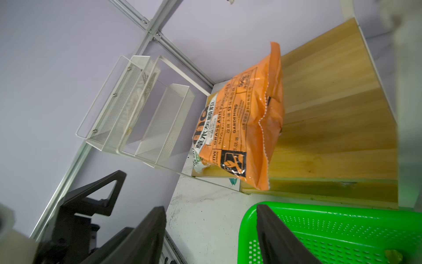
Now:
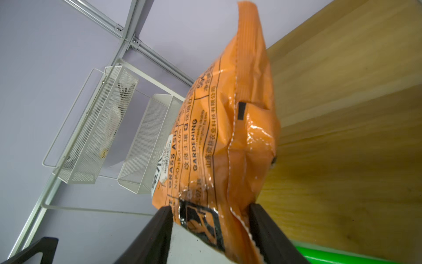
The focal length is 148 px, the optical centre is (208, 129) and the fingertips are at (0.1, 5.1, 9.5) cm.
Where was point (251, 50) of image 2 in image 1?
[276, 68]
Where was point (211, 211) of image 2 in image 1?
[242, 153]
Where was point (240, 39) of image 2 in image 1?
[271, 62]
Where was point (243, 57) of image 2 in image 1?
[271, 73]
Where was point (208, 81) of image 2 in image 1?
[246, 83]
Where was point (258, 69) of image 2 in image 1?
[277, 80]
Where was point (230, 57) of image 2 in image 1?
[262, 71]
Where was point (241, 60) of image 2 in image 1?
[270, 75]
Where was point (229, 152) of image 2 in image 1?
[259, 122]
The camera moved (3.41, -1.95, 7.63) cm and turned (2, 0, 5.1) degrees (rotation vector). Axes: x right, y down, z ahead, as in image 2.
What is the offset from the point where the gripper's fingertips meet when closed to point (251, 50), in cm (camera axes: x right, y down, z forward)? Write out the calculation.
Same point in image 1: (276, 68)
Lens distortion: small, but non-square pixels can throw off triangulation
Depth by eye ≈ 7.9 cm
Right of the camera ≈ 2.3 cm
Down from the camera ≈ -3.9 cm
Offset = (right, down, depth) - fingertips = (2.3, -3.9, 7.9) - (0.1, 5.1, 9.5) = (2.2, -9.0, -1.6) cm
Between the fingers? no
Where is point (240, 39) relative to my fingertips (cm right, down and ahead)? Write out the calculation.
Same point in image 1: (271, 62)
Lens distortion: small, but non-square pixels can throw off triangulation
Depth by eye ≈ 7.9 cm
Right of the camera ≈ 1.7 cm
Down from the camera ≈ -4.5 cm
Offset = (right, down, depth) - fingertips = (1.7, -4.5, 7.9) - (0.1, 5.1, 9.5) = (1.6, -9.6, -1.6) cm
Between the fingers? no
